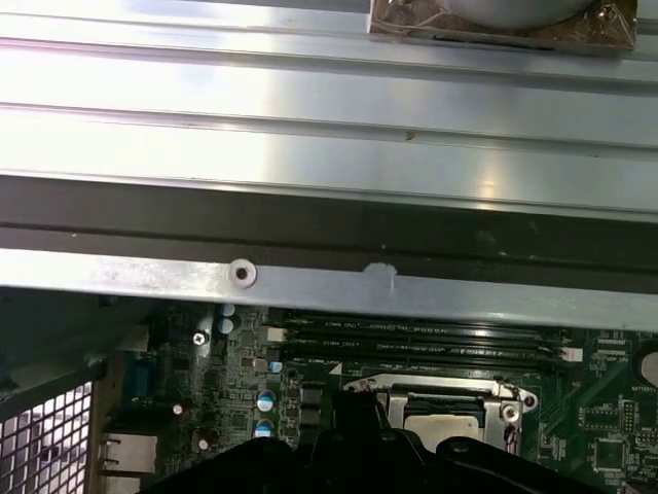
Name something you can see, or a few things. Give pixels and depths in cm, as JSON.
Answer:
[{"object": "case wall", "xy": [329, 222], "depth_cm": 6.7}, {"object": "cpu", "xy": [443, 420], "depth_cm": 20.6}]

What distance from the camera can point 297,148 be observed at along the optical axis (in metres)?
0.247

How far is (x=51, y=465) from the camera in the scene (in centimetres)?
15.2

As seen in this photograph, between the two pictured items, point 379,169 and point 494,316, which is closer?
point 494,316

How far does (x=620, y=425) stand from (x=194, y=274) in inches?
9.78

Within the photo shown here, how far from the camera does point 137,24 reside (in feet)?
0.799

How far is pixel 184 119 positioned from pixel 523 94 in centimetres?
20.8

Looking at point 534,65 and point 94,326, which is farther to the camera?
point 534,65

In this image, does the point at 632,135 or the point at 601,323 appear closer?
the point at 601,323

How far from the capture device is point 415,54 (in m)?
0.248

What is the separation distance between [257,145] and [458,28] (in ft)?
0.454

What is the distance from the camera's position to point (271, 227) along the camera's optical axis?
0.067 metres

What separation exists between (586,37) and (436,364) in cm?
21.3

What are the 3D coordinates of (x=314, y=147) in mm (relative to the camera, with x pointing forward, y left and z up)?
(248, 8, 63)

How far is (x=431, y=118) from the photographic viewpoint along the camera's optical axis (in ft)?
0.819

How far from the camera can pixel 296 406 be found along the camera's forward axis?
0.699 feet

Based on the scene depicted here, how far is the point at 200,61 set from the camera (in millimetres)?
246

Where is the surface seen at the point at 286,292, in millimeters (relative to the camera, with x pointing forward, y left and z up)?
(68, 7, -7)
